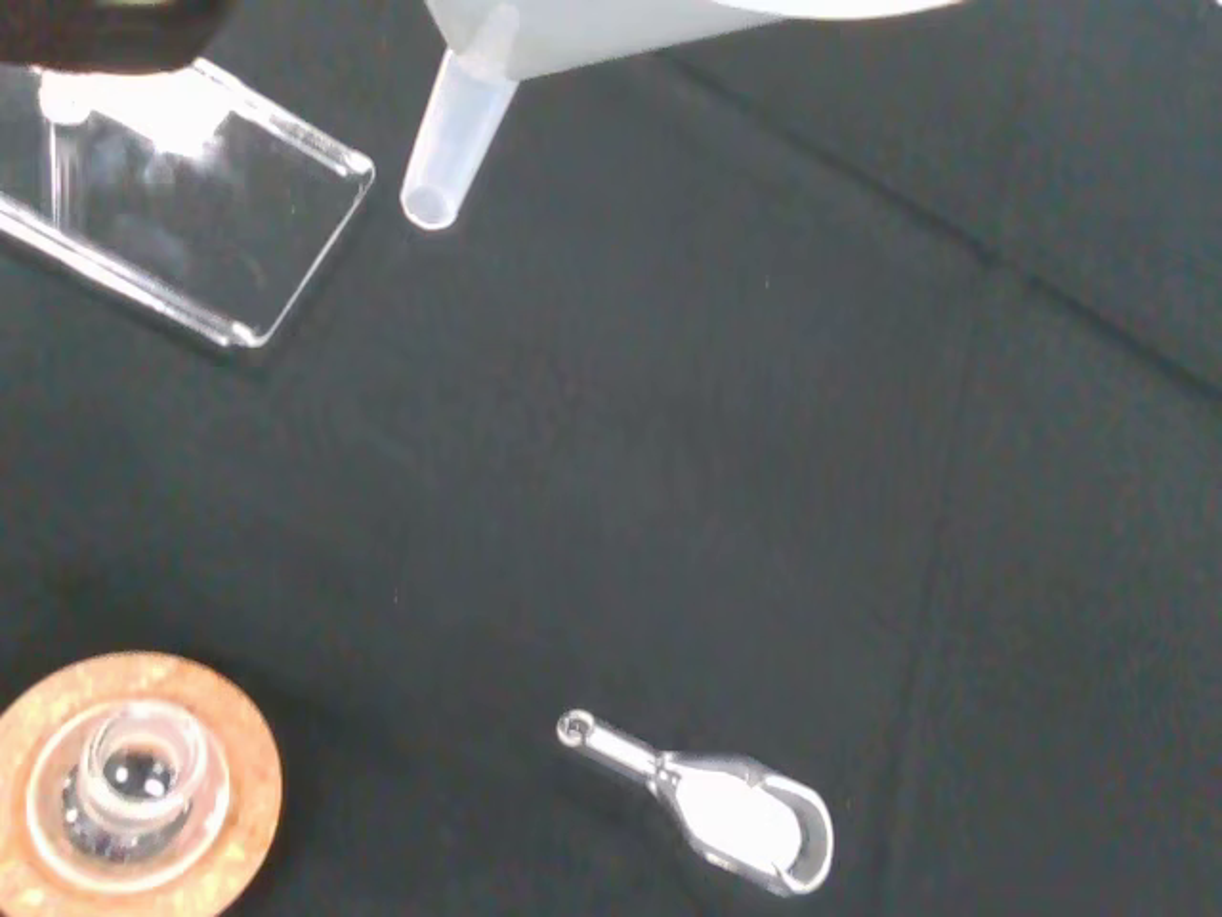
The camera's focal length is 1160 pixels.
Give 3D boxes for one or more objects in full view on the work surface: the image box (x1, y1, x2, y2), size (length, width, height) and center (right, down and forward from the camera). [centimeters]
1. clear plastic scoop: [558, 711, 834, 898], [10.5, 3.2, 2.2], [2.9, 11.5, 40.0] cm

